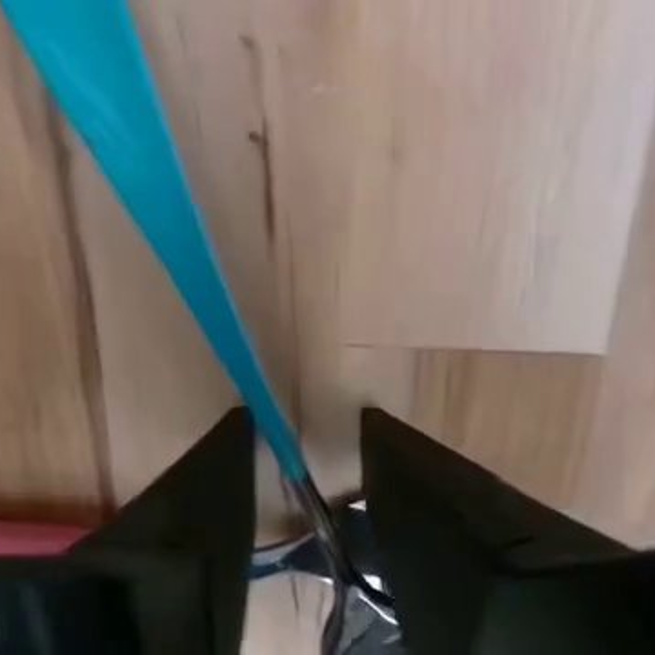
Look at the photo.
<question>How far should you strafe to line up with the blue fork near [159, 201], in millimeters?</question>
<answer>25 millimeters left.</answer>
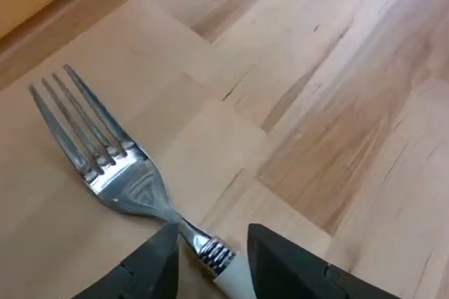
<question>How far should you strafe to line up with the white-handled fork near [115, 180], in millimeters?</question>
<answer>35 millimeters left.</answer>
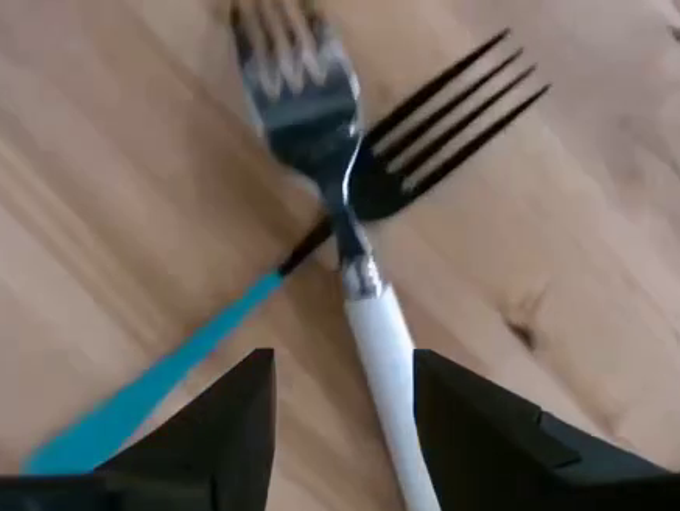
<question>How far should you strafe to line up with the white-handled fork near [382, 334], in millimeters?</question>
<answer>11 millimeters right.</answer>
